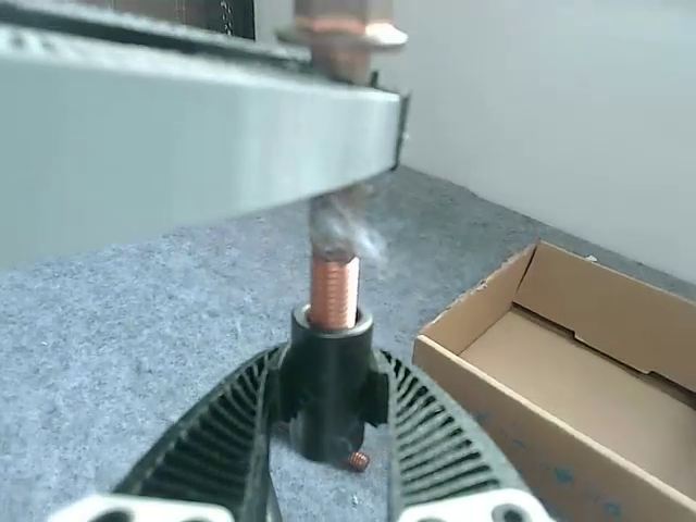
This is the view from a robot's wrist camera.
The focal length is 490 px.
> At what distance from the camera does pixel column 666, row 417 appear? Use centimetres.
29.3
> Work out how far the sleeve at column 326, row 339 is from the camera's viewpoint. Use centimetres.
10.1
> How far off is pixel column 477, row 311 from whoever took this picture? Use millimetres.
320
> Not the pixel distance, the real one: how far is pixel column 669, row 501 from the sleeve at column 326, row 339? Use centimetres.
17.9
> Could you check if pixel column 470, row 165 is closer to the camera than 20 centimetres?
Nope.
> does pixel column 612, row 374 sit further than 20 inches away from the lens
Nope.
